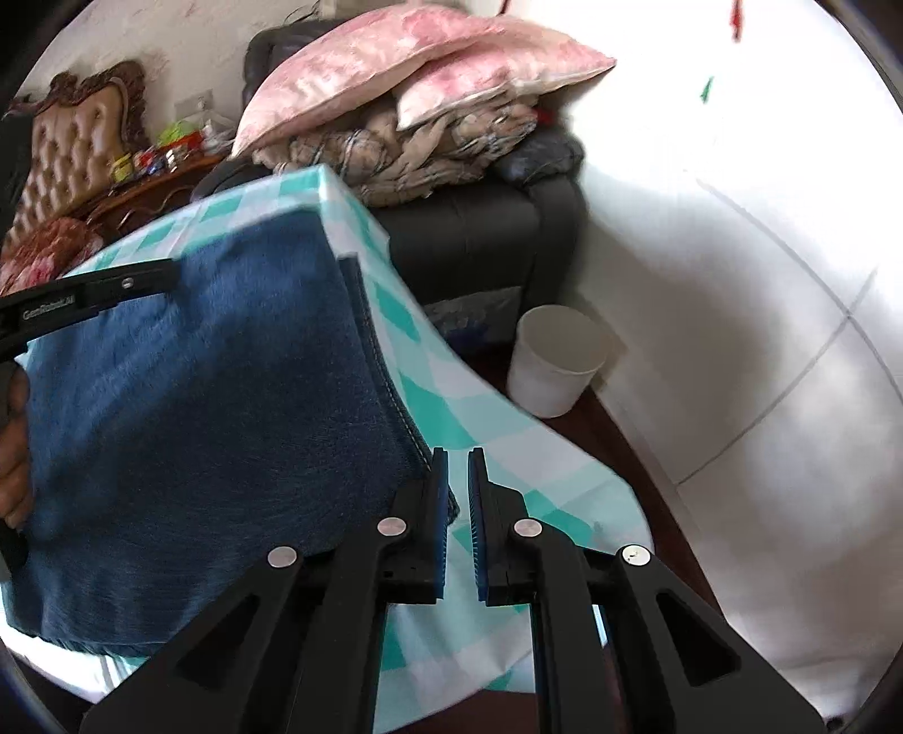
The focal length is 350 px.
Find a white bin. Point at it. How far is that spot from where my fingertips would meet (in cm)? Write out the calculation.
Where the fingertips would meet: pixel (456, 471), depth ≈ 12.9 cm
White bin: pixel (559, 348), depth ≈ 85.6 cm
Forward = object depth - fingertip depth = 85.6 - 12.9 = 72.7 cm
Right of the fingertips ≈ 26.8 cm
Down from the fingertips ≈ -10.5 cm
Straight-line distance = √(forward² + right² + down²) = √(72.7² + 26.8² + (-10.5)²) = 78.2 cm
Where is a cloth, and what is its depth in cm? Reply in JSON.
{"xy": [387, 166], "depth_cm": 59.5}
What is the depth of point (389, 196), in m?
0.61
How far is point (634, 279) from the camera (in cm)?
69.1
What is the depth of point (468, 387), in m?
0.27
